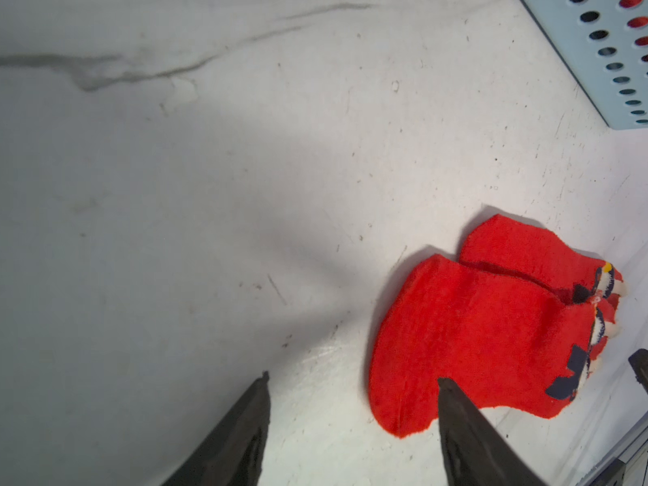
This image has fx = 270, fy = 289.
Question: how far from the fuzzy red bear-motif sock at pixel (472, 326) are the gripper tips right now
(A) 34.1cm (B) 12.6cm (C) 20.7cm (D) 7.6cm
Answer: (D)

